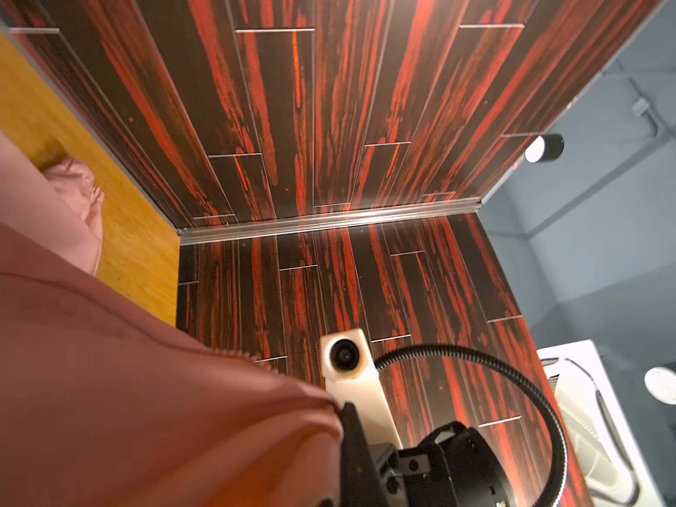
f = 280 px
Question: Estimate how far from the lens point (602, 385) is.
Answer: Approximately 174.8cm

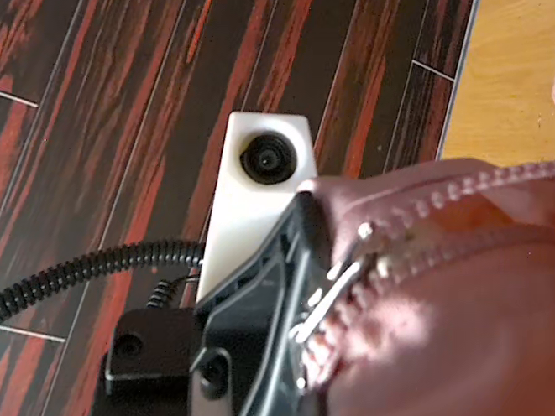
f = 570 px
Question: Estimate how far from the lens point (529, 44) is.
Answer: Approximately 62.3cm

